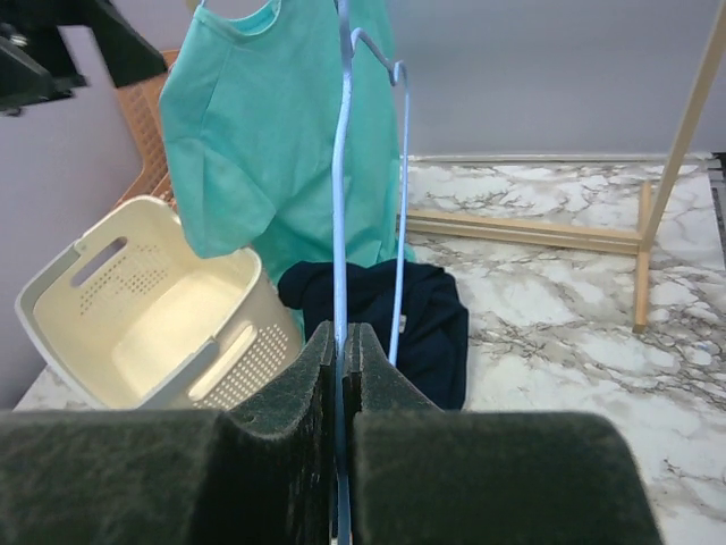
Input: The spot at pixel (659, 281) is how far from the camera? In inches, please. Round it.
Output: 25 inches.
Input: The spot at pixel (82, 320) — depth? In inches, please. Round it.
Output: 30 inches.
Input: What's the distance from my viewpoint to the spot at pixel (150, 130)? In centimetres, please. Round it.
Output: 102 centimetres.
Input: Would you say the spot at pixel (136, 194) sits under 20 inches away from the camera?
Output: No.
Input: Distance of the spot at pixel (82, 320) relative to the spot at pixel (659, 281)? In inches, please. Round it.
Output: 36 inches.
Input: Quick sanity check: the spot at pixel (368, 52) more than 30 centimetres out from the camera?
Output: Yes.
